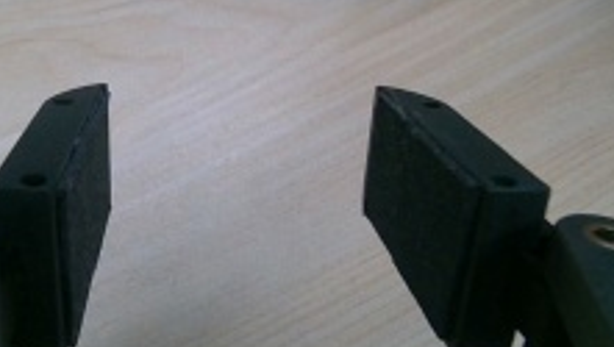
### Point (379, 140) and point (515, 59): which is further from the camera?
Point (515, 59) sits farther back.

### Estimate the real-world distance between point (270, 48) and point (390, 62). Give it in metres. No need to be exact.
About 0.04 m apart.

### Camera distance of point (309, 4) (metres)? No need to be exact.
It's 0.19 m away.

